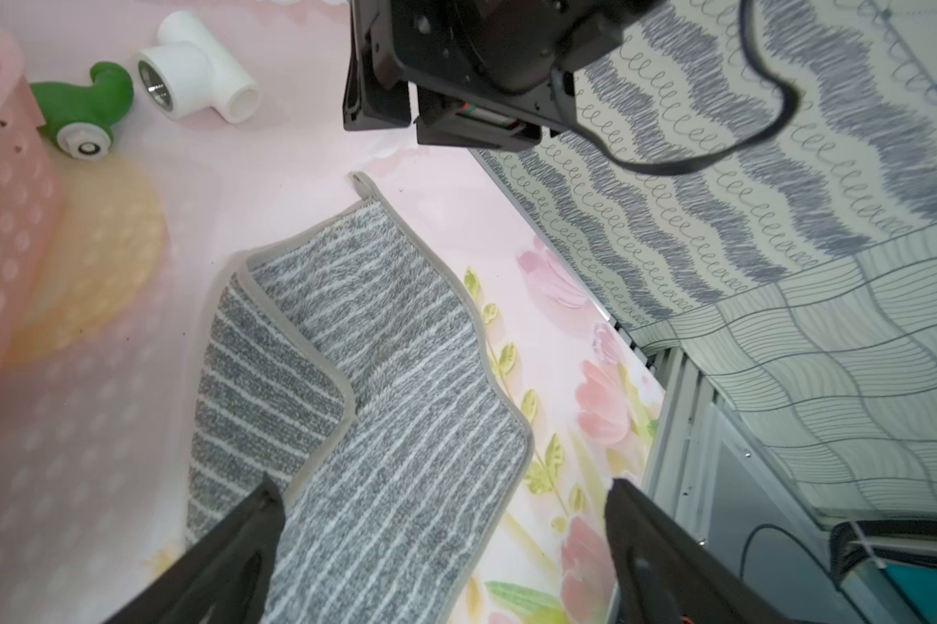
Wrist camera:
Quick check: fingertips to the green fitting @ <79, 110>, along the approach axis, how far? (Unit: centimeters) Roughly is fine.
16 centimeters
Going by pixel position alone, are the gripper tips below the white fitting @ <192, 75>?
yes
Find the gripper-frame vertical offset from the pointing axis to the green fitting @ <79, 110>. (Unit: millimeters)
87 millimeters up
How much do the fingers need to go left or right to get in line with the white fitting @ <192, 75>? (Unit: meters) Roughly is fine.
0.16 meters left
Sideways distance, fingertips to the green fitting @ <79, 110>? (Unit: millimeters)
204 millimeters left
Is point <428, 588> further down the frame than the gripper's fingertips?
yes
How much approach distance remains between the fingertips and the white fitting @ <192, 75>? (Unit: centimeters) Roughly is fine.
20 centimeters
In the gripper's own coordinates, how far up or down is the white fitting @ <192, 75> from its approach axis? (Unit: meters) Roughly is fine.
0.11 meters up
